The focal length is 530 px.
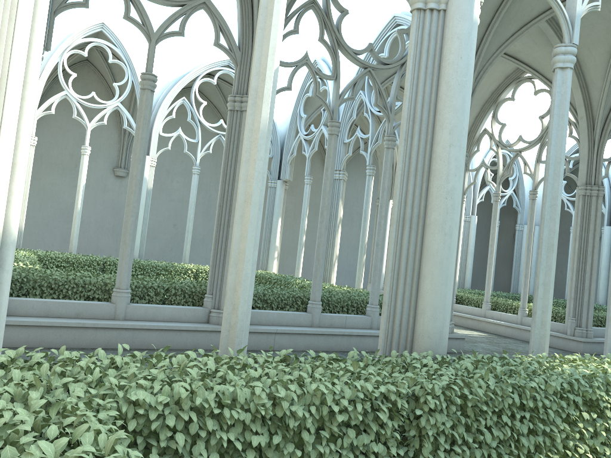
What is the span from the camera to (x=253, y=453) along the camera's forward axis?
2679 mm

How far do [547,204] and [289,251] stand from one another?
18.2 metres

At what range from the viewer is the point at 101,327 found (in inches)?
290

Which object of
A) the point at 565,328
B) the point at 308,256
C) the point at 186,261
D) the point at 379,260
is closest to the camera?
the point at 379,260

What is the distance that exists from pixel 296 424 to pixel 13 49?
261 cm

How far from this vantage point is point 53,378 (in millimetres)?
2499

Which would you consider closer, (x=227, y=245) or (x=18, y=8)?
(x=18, y=8)

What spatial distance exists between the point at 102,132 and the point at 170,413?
18881 mm

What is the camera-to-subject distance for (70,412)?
211cm

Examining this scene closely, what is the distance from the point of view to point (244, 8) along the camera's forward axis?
28.7 feet

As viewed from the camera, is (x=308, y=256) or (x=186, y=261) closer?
(x=186, y=261)

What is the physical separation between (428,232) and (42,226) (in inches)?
693

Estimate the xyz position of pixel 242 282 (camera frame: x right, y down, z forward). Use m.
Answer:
(-0.45, 0.38, 3.76)

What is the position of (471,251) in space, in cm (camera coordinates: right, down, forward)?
(702, 97, 2244)

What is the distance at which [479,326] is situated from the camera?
1526cm

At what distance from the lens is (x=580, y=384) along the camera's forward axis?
13.3ft

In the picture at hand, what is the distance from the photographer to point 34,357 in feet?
8.95

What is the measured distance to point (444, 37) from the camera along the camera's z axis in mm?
4521

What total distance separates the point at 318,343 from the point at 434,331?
4942mm

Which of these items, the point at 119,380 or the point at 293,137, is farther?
the point at 293,137

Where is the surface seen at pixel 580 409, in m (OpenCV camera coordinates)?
(2.12, 1.39, 4.06)

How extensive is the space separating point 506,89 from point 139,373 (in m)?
15.6

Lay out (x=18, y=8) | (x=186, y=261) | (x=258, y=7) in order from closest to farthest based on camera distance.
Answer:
1. (x=18, y=8)
2. (x=258, y=7)
3. (x=186, y=261)
